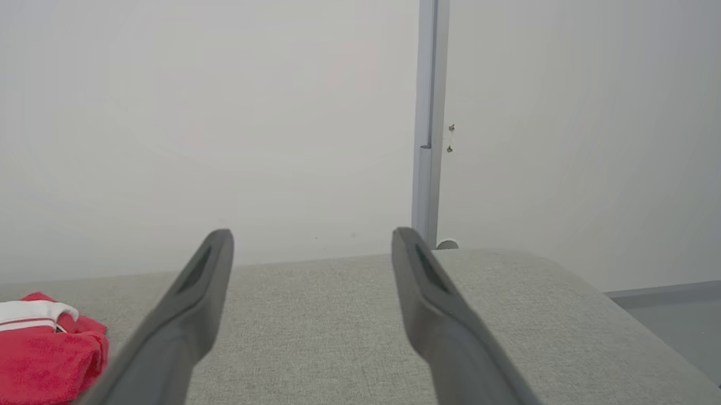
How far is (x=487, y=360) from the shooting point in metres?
0.073

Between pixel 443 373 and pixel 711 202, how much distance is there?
104.8 cm

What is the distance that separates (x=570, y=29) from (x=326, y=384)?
2.174 feet

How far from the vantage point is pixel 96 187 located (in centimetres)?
56.7

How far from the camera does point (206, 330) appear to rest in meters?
0.084

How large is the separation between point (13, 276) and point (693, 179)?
49.84 inches

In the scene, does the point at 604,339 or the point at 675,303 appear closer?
the point at 604,339

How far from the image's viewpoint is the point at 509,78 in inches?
26.65

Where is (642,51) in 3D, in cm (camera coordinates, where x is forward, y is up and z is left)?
(71.0, 25.9, -47.9)

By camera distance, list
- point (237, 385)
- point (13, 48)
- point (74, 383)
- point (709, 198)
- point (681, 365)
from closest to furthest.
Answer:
point (74, 383) < point (237, 385) < point (681, 365) < point (13, 48) < point (709, 198)

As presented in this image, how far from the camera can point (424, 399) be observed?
1.018 ft

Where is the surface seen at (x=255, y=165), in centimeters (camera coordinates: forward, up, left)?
(60.9, 5.9, 16.7)

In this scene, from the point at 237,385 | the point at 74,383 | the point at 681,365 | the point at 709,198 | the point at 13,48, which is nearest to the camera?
the point at 74,383

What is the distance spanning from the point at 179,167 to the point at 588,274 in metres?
0.823

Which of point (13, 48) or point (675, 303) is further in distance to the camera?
point (675, 303)

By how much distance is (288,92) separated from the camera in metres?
0.579

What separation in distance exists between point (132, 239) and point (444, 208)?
0.549m

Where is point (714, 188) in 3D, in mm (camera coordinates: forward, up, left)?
(857, 29, -698)

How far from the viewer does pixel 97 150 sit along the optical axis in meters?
0.546

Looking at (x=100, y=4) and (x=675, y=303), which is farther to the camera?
(x=675, y=303)

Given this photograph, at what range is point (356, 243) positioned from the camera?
700mm

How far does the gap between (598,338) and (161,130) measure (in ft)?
1.936

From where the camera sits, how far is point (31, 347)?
0.247m
